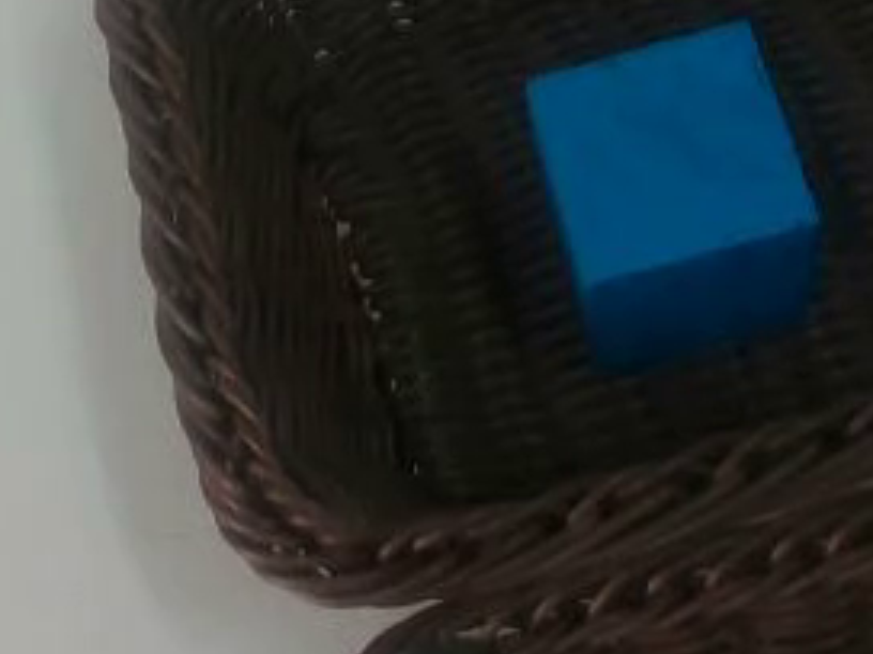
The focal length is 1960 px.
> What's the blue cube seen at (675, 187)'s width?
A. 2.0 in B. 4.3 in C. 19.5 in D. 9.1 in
A. 2.0 in
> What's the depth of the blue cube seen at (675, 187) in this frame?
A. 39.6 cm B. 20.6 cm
A. 39.6 cm
